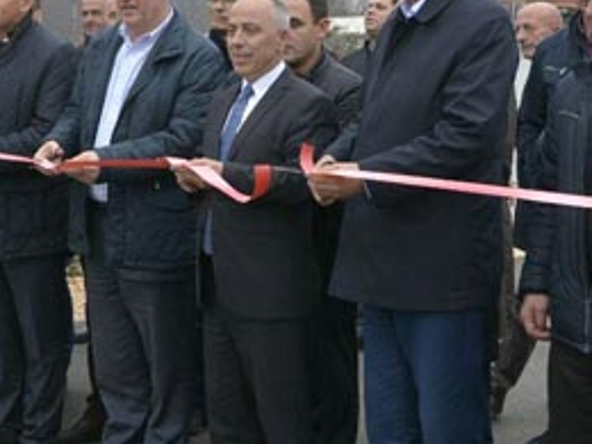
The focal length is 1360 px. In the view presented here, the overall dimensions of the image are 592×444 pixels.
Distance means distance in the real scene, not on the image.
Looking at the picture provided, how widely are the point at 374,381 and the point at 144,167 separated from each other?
133 cm

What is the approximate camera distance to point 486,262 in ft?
15.9

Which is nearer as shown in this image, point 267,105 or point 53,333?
point 267,105

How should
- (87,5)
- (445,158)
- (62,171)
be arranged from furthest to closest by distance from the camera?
(87,5)
(62,171)
(445,158)

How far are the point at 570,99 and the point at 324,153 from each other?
3.59 ft

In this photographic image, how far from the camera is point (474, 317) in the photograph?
4862 mm

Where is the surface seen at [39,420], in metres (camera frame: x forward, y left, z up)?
(6.24, 1.18, -0.92)

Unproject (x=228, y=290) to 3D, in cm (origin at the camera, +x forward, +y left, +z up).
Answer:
(526, 26, -26)

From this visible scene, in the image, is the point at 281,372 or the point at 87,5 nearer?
the point at 281,372

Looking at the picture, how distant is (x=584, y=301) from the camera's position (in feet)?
14.5

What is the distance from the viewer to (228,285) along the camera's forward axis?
5.26 metres

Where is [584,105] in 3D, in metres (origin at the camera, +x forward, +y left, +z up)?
(4.47, -0.92, 0.38)

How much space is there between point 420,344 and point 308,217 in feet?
2.54

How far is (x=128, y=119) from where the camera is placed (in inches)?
229

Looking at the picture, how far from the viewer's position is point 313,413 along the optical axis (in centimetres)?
606

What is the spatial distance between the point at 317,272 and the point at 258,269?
274mm

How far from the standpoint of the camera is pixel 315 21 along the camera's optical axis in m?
6.34

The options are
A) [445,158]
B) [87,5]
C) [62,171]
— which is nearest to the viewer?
[445,158]

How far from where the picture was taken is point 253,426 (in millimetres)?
5479

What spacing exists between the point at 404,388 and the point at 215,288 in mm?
861

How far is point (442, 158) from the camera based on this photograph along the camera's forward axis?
15.4ft

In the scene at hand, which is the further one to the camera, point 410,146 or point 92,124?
point 92,124

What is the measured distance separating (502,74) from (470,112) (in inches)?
7.8
